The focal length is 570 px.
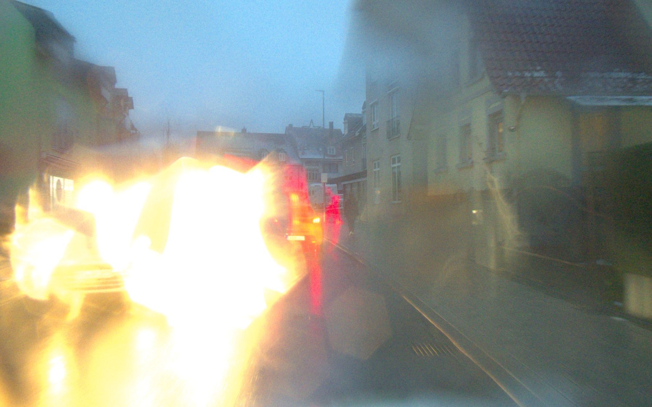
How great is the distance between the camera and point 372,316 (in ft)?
25.5

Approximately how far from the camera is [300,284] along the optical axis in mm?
15759

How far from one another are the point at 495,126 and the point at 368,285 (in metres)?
7.85

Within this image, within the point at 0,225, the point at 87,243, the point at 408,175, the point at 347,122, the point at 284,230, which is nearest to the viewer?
the point at 87,243

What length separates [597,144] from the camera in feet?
48.2

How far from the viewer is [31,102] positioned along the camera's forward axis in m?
22.9

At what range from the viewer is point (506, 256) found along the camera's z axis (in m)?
11.4

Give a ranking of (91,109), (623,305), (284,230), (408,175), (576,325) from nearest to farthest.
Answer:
(576,325) → (623,305) → (284,230) → (408,175) → (91,109)

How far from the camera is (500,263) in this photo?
11573mm

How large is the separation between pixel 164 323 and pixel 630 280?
6.56m

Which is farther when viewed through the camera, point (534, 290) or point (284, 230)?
point (284, 230)

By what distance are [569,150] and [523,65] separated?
2.39m

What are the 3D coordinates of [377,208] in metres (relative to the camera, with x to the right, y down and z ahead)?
(3.08, 0.31, 33.70)

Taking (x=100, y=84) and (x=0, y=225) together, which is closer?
(x=0, y=225)

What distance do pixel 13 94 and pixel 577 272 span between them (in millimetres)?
22242

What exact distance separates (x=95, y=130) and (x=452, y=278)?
28.1 m

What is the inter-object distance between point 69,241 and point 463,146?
42.0 ft

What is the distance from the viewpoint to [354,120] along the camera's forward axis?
56.3 m

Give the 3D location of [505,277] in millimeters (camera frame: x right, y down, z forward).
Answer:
(3290, 1293, 10336)

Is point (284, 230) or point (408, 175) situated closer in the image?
point (284, 230)

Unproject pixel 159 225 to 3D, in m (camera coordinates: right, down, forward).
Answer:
(-2.77, 0.35, 9.50)

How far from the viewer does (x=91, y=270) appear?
8.30m

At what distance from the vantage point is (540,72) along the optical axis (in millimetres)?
14137
